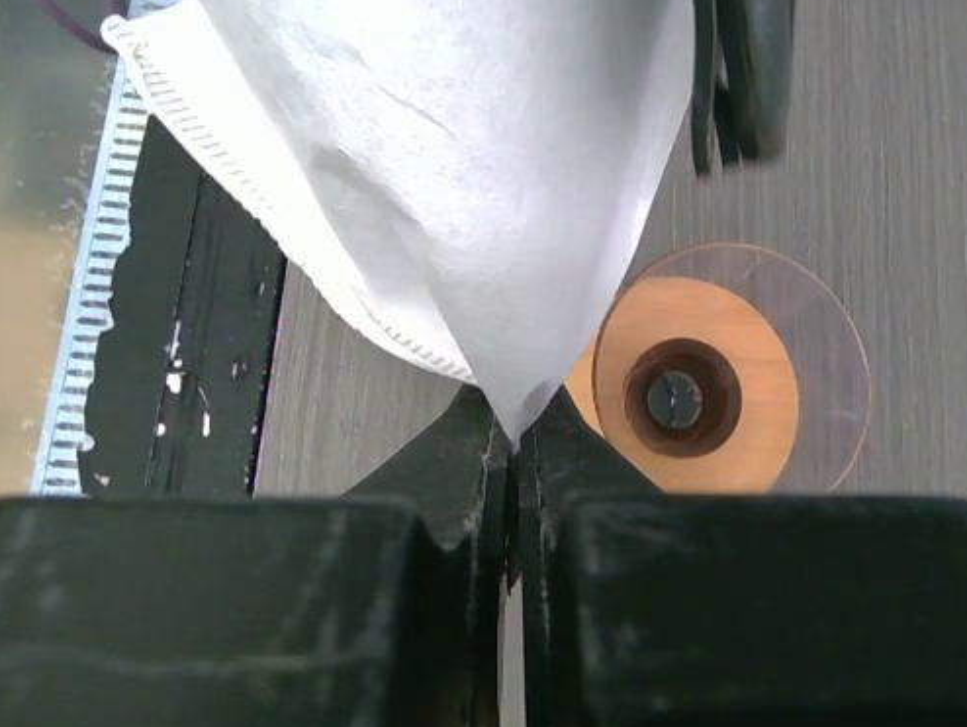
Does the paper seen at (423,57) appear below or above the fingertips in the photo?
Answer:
above
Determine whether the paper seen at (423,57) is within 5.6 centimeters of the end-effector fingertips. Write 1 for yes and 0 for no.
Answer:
0
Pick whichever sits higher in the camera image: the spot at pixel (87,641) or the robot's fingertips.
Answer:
the robot's fingertips
